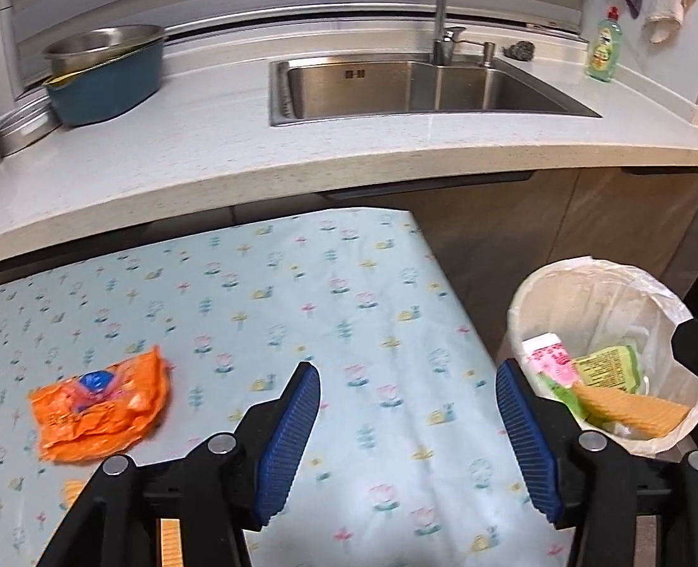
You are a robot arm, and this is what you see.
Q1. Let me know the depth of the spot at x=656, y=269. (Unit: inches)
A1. 31.6

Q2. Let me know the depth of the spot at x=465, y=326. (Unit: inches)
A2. 12.8

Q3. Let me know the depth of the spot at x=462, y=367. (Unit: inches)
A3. 11.6

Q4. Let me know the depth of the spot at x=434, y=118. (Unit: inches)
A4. 19.4

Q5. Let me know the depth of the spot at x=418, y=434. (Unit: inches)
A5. 10.1

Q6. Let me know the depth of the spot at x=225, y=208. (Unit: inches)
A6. 17.6

